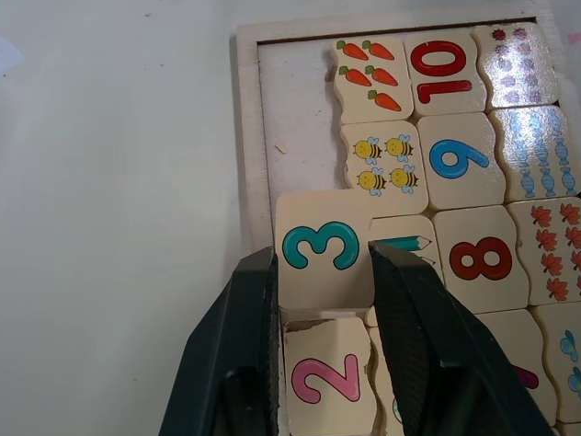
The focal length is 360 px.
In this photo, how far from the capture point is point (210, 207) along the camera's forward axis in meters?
0.135

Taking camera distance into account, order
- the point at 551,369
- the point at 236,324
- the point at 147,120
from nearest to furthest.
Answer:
the point at 236,324, the point at 551,369, the point at 147,120

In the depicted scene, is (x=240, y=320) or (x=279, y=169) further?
(x=279, y=169)

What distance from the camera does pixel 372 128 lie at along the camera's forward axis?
135mm

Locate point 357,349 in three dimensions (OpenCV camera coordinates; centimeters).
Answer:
(2.2, 4.3, 11.8)

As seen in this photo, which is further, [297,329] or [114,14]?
[114,14]

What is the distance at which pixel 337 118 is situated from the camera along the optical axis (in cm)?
13.9

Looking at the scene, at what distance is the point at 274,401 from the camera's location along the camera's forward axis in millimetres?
69

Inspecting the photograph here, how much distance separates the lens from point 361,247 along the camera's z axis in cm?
9.9

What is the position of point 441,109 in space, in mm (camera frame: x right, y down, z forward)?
(57, -41, 136)

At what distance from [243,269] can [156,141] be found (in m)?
0.082

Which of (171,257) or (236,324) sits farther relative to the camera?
(171,257)

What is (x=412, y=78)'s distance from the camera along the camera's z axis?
5.46 inches

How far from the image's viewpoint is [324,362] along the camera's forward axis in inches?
4.61

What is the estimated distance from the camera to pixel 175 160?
0.458 ft

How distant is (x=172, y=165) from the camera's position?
13.9cm

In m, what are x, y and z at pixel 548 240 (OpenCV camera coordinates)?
(0.090, 0.008, 0.125)

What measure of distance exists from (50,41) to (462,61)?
0.171 metres

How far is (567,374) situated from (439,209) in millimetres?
66

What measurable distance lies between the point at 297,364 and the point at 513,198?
95 mm

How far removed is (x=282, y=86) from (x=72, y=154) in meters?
0.087

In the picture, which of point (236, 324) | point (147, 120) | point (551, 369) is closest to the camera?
point (236, 324)
